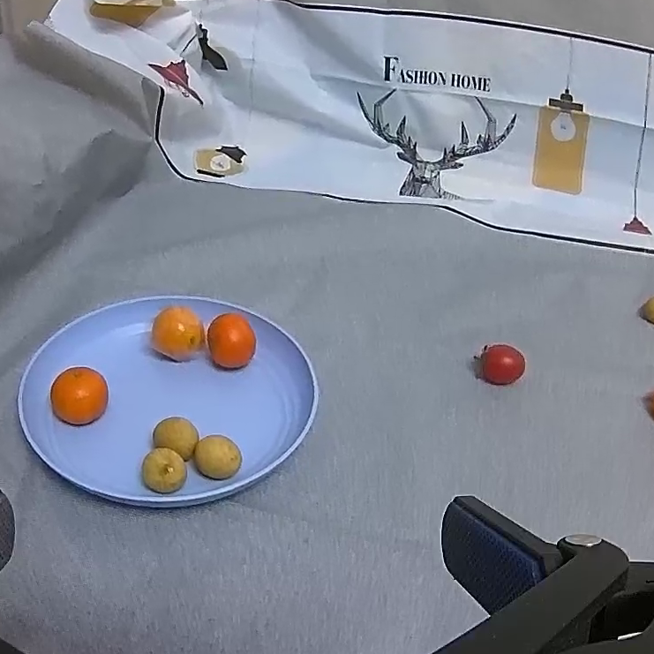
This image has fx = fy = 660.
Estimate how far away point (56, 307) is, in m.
0.537
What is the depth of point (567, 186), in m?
0.671
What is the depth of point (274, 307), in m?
0.542
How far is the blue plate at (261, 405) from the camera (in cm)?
43.3
